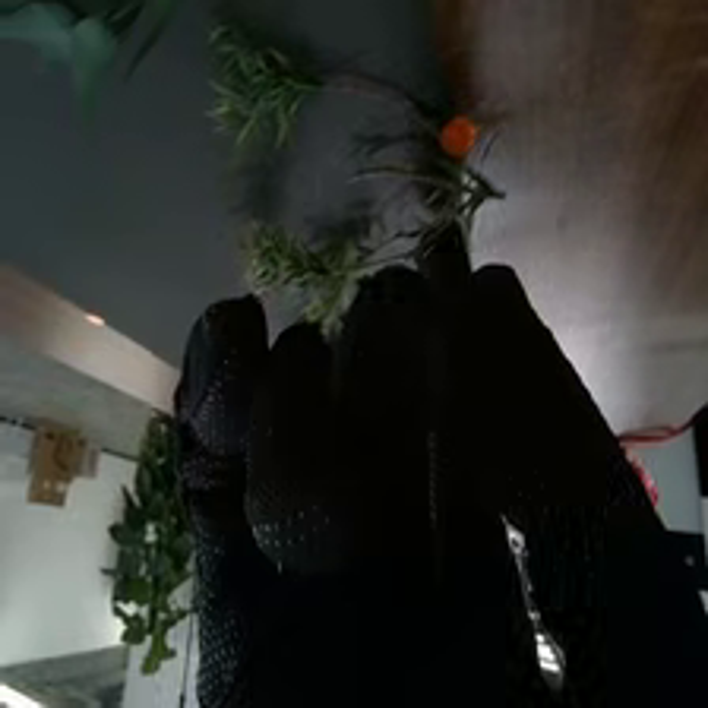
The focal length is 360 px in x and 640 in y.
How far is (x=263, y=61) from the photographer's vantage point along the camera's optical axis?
0.376 feet

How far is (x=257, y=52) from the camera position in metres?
0.11

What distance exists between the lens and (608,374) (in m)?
0.24

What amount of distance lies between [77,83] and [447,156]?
13.5 cm

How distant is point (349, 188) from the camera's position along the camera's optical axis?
149 millimetres

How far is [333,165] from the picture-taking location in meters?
0.14

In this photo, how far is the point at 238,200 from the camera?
0.16 metres

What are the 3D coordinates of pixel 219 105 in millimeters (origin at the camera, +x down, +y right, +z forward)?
(-50, -50, 129)

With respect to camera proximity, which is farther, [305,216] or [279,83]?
[305,216]

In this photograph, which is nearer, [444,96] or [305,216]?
[444,96]

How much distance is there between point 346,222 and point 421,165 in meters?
0.04

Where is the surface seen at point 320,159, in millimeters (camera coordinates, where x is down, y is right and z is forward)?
(-42, -15, 141)

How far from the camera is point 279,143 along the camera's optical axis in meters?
0.14

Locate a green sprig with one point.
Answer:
[308,270]

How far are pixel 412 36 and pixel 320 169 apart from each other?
0.05 m

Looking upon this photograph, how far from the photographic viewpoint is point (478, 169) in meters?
0.14
